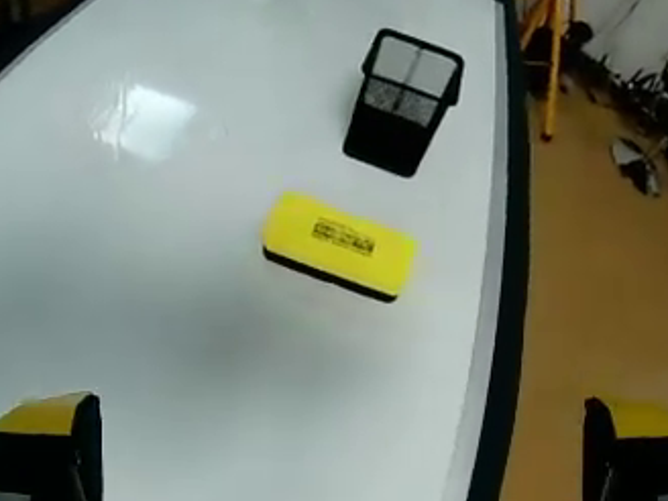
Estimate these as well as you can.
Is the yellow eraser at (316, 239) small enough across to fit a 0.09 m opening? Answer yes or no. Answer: yes
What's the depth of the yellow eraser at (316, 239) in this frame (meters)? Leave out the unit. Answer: 0.312
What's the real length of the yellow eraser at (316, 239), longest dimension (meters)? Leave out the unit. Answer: 0.111
